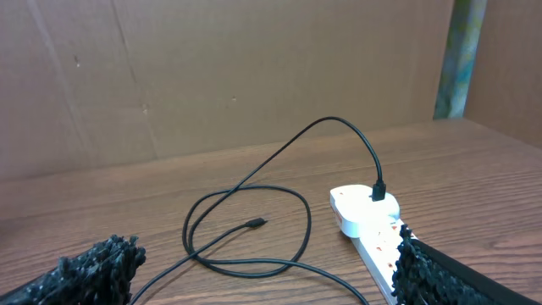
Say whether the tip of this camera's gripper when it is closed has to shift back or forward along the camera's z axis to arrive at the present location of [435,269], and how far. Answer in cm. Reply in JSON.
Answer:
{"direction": "back", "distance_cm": 2.0}

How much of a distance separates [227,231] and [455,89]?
2.028 feet

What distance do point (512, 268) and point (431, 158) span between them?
0.246 meters

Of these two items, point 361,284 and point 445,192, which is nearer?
point 361,284

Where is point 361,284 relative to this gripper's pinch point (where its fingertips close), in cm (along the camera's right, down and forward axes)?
(9.7, 10.4, 19.0)

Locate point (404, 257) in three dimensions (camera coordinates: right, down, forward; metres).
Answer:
(0.046, 0.036, 0.092)

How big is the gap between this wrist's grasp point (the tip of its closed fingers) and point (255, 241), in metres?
0.276

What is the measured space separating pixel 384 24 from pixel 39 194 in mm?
775

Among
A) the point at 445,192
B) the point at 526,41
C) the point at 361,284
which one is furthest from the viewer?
the point at 526,41

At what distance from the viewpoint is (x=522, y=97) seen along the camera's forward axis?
519 millimetres

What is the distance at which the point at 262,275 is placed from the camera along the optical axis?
0.306 meters

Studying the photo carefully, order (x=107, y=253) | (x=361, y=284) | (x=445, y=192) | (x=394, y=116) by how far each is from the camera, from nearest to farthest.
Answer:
(x=107, y=253)
(x=361, y=284)
(x=445, y=192)
(x=394, y=116)

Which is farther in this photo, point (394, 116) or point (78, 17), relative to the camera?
point (394, 116)

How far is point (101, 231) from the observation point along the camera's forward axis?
41.0cm

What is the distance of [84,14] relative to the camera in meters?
0.506

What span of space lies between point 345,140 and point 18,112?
689 mm

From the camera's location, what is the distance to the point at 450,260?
0.241ft

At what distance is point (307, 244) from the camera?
34.4 centimetres

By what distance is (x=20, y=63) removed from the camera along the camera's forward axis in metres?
0.526

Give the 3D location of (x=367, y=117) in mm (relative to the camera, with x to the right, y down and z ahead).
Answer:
(232, -80, 645)

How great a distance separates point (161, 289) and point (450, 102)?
2.325 ft

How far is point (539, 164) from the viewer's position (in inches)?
17.68

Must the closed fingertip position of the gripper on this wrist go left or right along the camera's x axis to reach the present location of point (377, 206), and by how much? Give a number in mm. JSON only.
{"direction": "right", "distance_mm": 122}

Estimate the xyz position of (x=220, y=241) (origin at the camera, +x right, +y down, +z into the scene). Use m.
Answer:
(-0.064, 0.120, 0.366)

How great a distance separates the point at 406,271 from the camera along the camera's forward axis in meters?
0.091

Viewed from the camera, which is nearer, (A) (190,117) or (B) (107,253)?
(B) (107,253)

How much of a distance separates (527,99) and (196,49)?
2.101ft
